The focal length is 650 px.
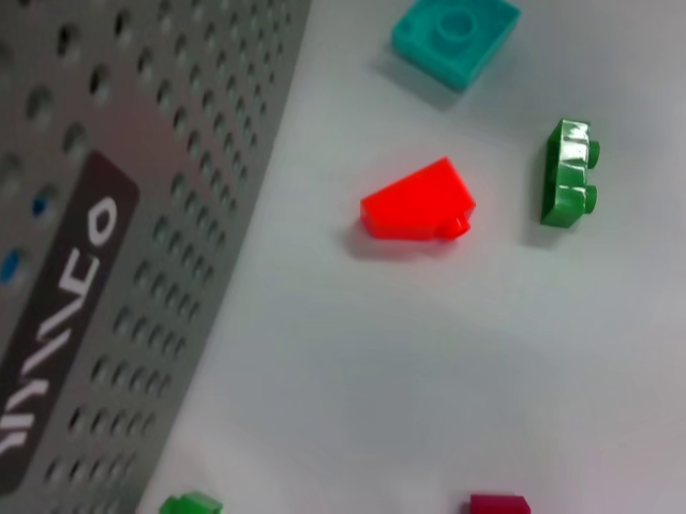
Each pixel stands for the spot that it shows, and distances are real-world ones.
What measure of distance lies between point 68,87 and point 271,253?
0.128m

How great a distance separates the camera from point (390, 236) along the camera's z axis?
0.212 m

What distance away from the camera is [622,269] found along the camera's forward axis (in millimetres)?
209

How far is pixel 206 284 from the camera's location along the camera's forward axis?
0.177 meters

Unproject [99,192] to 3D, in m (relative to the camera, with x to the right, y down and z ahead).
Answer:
(-0.039, -0.011, 0.108)

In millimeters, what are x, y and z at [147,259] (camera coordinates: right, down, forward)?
(-39, 0, 135)

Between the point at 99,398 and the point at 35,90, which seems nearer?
the point at 35,90

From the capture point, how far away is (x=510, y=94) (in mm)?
227

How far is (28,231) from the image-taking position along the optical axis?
0.304ft

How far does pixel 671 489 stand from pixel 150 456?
0.491 ft

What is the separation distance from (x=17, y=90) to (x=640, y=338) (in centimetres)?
18.6

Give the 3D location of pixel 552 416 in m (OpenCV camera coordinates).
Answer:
(0.065, 0.047, 0.199)

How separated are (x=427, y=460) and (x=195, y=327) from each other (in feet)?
0.262

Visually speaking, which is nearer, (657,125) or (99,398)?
(99,398)

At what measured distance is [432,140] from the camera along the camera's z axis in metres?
0.224

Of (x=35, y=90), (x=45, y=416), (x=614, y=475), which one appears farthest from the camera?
(x=614, y=475)

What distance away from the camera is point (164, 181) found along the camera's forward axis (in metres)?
0.132

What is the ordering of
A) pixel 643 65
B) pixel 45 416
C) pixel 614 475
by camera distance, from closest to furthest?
1. pixel 45 416
2. pixel 614 475
3. pixel 643 65

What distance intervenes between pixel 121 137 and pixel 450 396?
0.432ft

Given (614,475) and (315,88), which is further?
(315,88)

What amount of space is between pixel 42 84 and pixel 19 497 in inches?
2.87

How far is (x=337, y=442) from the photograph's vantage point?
7.86 inches

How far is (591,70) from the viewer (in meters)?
0.228
